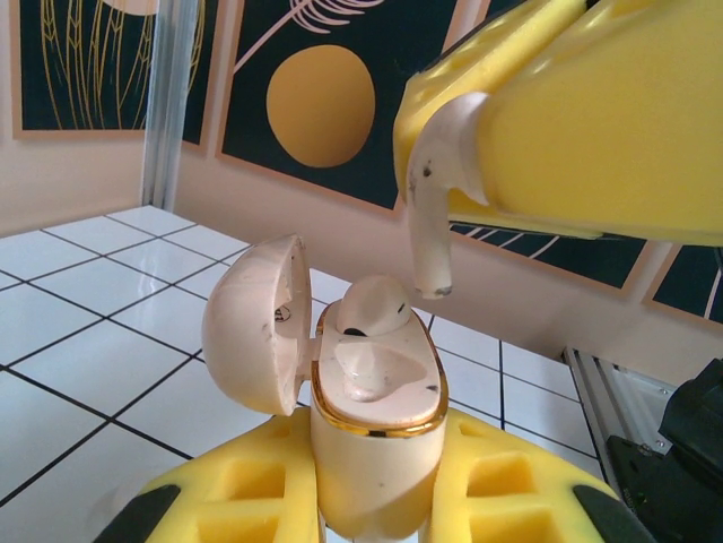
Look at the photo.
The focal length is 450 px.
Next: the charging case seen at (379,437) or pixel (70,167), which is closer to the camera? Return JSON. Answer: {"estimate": "charging case seen at (379,437)"}
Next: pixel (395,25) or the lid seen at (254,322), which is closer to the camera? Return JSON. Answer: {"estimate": "lid seen at (254,322)"}
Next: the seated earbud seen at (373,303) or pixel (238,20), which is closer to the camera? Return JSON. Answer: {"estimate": "seated earbud seen at (373,303)"}
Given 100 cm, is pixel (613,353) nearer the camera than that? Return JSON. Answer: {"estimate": true}
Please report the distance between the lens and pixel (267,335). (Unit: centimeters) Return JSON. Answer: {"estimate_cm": 6.6}
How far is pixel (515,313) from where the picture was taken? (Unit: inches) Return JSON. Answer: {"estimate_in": 27.1}
